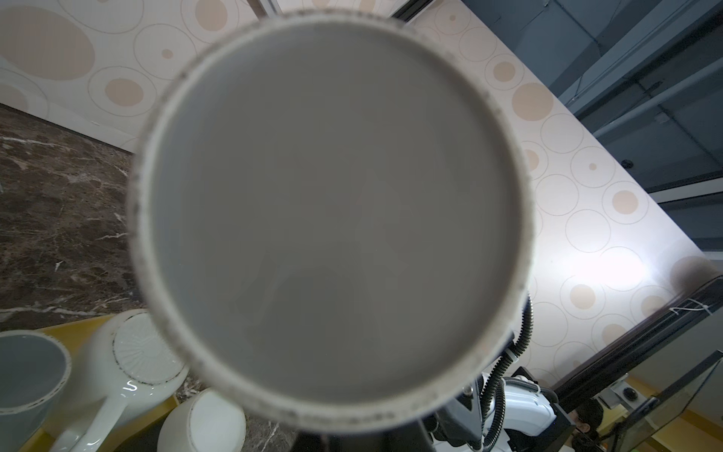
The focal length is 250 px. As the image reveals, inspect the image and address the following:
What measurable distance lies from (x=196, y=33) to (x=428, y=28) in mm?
623

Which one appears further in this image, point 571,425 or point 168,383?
point 571,425

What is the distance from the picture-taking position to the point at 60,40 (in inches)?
15.30

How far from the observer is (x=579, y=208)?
0.654 meters

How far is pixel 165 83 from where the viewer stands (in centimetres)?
52.5

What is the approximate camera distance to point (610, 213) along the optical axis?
64.3 centimetres

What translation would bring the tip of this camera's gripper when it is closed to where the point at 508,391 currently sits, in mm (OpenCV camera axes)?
(212, 166, 261)

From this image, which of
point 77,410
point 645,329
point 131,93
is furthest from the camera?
point 645,329

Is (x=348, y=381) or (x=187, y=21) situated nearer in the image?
(x=348, y=381)

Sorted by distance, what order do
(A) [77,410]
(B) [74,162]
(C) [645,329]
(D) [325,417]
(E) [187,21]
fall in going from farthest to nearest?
(C) [645,329] → (E) [187,21] → (B) [74,162] → (A) [77,410] → (D) [325,417]

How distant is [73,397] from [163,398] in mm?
64

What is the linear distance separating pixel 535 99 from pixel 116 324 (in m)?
0.945

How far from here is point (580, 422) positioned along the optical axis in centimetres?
59.2

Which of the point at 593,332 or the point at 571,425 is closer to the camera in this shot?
the point at 571,425

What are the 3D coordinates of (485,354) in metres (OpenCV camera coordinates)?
(0.028, 0.026, 0.055)

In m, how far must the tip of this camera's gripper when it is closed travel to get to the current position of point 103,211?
0.525

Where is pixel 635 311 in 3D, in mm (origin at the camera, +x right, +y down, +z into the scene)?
(685, 196, 623)

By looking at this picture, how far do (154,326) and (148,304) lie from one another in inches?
11.44

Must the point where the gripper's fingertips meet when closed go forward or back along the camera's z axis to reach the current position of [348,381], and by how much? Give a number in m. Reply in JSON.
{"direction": "back", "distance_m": 0.033}

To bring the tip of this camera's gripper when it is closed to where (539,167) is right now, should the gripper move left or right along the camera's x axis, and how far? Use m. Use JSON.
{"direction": "right", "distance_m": 0.488}

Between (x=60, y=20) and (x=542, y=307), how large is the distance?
1.069m

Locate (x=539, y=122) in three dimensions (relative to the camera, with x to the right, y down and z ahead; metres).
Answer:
(0.493, -0.266, 0.688)

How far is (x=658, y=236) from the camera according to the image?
626 mm

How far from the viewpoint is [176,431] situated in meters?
0.226

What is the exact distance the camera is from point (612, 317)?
62.8 centimetres

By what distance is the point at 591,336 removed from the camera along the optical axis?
632 millimetres

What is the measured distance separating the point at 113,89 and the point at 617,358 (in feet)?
3.973
